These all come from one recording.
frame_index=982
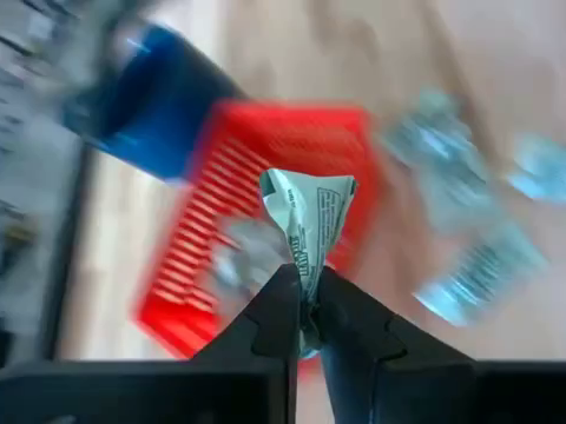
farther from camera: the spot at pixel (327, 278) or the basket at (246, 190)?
The basket at (246, 190)
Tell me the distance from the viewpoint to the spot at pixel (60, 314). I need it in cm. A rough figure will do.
38cm
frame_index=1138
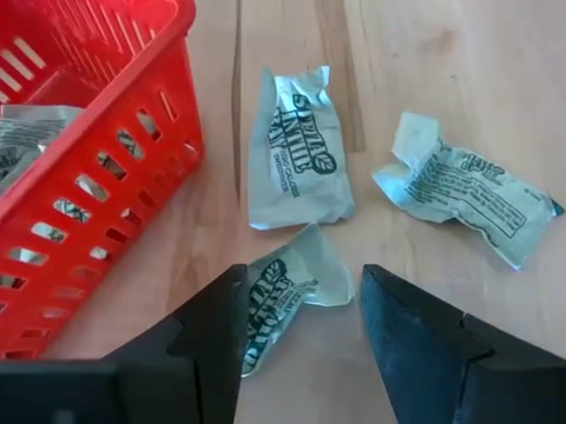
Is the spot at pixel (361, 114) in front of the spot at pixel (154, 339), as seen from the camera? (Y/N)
N
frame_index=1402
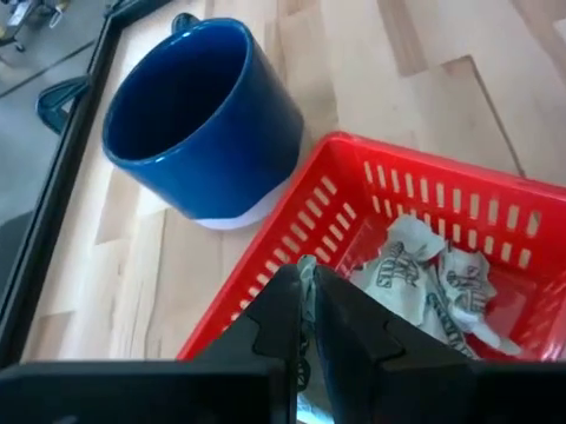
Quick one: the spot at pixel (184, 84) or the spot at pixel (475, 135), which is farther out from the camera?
The spot at pixel (184, 84)
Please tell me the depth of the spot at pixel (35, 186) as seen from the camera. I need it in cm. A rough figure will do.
205cm
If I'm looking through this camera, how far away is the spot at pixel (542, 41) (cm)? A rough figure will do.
22cm
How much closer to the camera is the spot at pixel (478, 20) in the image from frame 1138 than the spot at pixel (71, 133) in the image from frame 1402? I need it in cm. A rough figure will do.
25cm
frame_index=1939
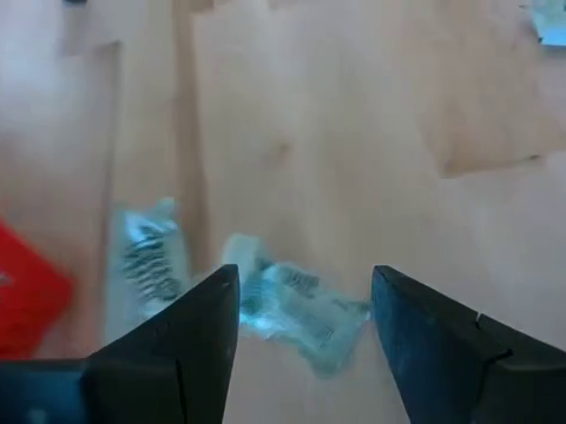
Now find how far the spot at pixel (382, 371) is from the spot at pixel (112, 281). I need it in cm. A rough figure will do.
10cm
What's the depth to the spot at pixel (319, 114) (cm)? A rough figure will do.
16cm
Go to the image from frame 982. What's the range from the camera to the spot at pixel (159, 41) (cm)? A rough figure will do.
29cm
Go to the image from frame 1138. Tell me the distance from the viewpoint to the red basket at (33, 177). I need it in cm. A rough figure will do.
7cm
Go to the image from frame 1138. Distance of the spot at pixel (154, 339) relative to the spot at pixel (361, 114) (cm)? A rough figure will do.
10cm
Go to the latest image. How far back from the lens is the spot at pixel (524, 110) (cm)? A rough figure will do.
14cm
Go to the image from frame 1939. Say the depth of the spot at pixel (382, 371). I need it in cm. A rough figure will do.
11cm
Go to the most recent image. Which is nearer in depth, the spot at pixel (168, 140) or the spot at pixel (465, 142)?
The spot at pixel (465, 142)
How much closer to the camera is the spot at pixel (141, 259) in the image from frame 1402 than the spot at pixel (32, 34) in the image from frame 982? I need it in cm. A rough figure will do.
326cm
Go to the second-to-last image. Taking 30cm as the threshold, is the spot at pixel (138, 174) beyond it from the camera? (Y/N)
N
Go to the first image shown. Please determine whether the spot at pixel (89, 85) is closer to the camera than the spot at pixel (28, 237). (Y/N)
Y
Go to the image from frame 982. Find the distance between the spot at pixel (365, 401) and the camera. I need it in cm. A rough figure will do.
6cm
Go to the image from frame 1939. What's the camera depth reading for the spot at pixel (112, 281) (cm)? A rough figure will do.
14cm
